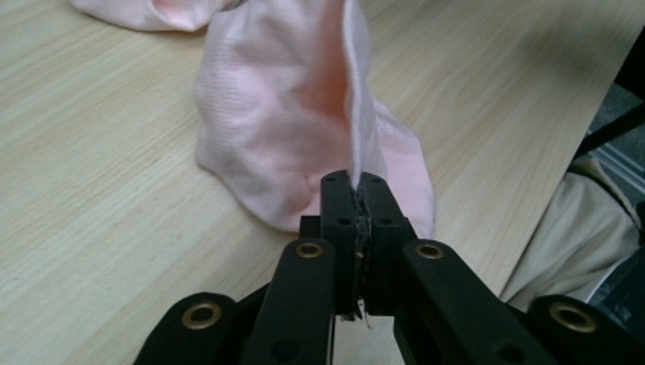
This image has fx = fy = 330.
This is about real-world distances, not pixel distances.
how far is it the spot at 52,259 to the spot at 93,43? 0.106m
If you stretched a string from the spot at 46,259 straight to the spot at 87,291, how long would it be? 0.020m
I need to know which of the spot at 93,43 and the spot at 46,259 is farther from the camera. The spot at 93,43
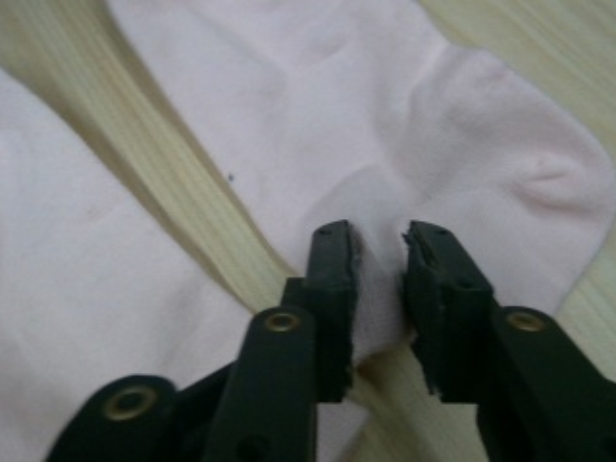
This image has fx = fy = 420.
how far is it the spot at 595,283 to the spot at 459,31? 0.091m
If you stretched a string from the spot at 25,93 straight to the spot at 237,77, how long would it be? 0.062m
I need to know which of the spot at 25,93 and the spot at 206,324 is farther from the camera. The spot at 25,93
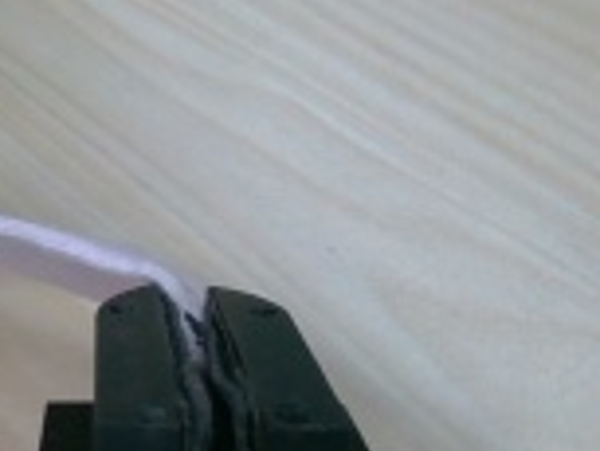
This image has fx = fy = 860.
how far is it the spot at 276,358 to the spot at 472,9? 0.197m
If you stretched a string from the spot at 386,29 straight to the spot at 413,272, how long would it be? 0.075m
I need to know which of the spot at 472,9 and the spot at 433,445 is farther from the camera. The spot at 472,9
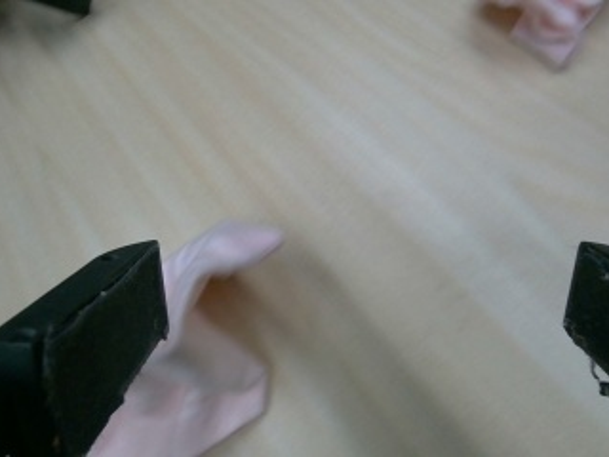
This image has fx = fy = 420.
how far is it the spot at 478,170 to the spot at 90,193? 0.199m
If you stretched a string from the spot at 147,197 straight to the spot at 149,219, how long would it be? 0.014m
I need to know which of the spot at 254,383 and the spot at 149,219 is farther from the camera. The spot at 149,219
